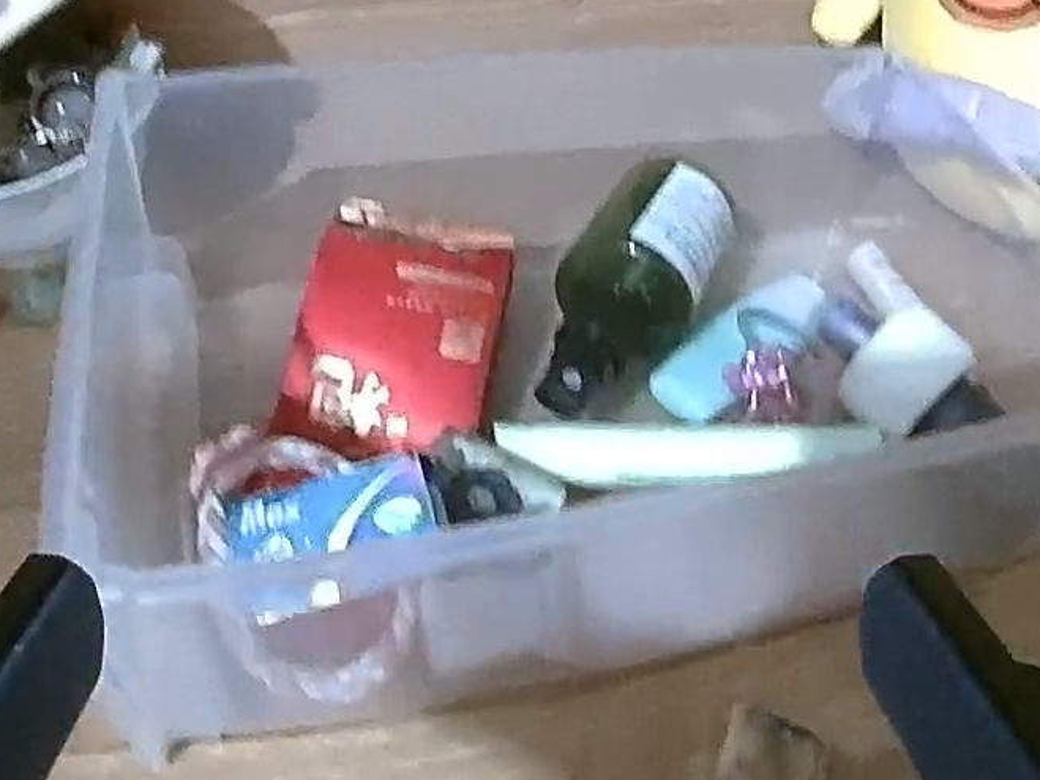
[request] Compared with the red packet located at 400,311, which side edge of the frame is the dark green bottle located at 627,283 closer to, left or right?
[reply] right
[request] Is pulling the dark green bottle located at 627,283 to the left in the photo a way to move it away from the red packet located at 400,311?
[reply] no
